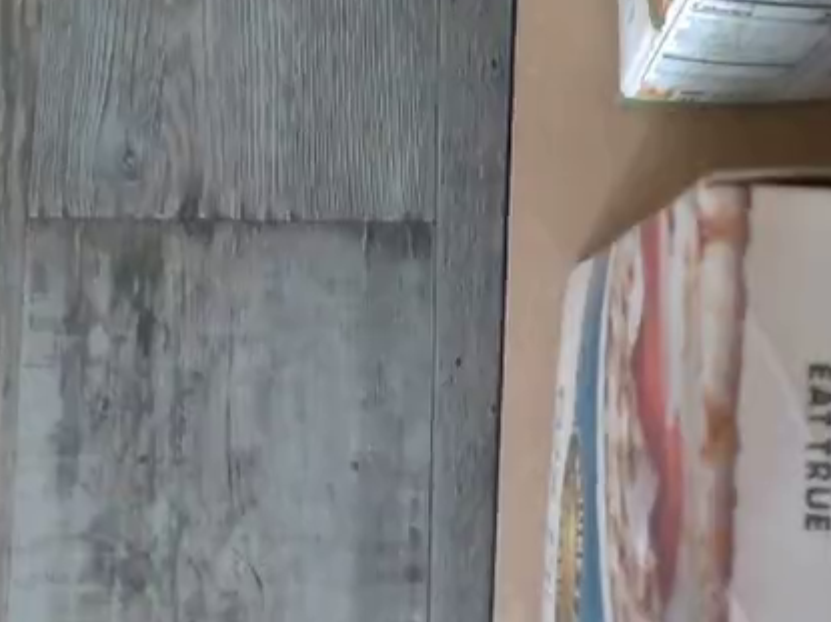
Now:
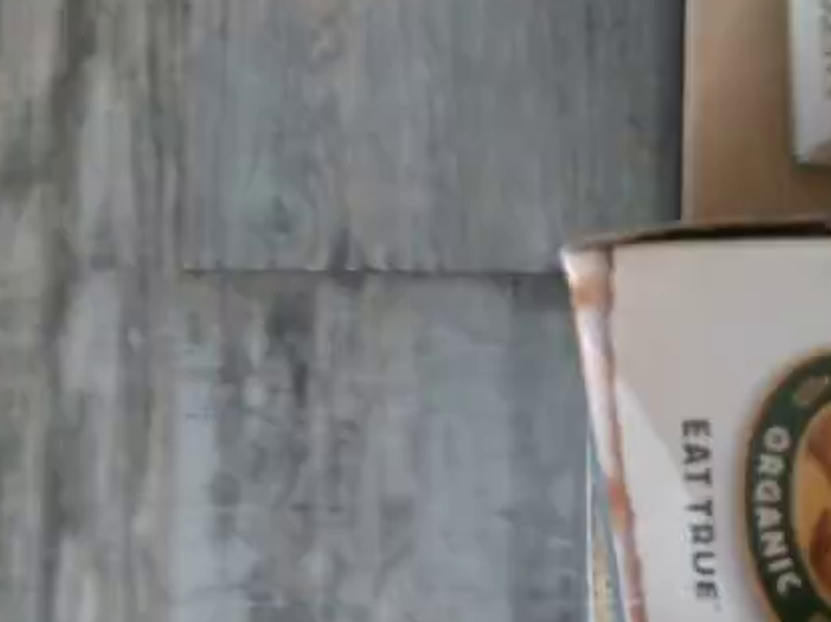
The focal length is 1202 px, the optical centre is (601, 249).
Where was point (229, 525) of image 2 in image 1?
[70, 475]
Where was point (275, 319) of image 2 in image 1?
[122, 267]
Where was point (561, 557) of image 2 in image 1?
[411, 509]
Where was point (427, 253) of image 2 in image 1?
[281, 201]
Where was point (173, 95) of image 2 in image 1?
[23, 37]
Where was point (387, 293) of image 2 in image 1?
[237, 242]
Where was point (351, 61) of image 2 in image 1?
[206, 4]
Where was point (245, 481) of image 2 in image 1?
[88, 431]
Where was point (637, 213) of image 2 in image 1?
[497, 154]
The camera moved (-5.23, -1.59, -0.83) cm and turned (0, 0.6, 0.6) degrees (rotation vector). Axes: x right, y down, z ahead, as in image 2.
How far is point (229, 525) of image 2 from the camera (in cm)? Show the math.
In image 1: (70, 475)
Lens distortion: small
With the camera's turn undone = (70, 475) rotated by (0, -0.6, -0.6) degrees = (57, 482)
Parallax in x = 57 − 229 = -172 px
Pixels from centre = 57 − 601 = -544 px
Depth = (focal length × move right − pixels from centre × move ahead) / parallax = (1202 × (-5.23) − (-544) × (-0.83)) / (-172) = (-6286.46 − 451.52) / (-172) = -6737.98 / (-172) = 39.2 cm
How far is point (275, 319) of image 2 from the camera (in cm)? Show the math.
In image 1: (122, 267)
Lens distortion: small
With the camera's turn undone = (122, 267) rotated by (0, -0.6, -0.6) degrees = (108, 272)
Parallax in x = 108 − 275 = -167 px
Pixels from centre = 108 − 601 = -493 px
Depth = (focal length × move right − pixels from centre × move ahead) / parallax = (1202 × (-5.23) − (-493) × (-0.83)) / (-167) = (-6286.46 − 409.19) / (-167) = -6695.65 / (-167) = 40.1 cm
